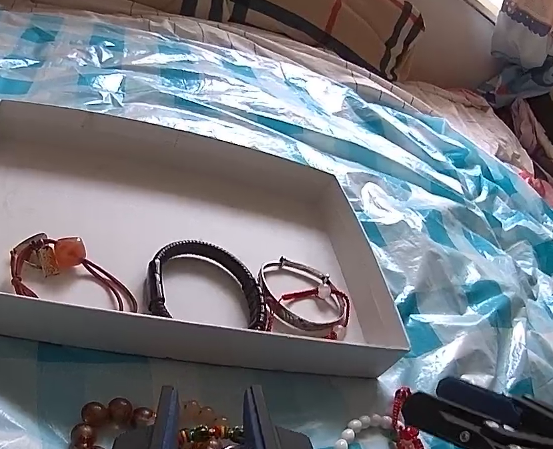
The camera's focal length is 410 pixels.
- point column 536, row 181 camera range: 1025 mm
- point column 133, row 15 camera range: 727 mm
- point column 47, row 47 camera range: 496 mm
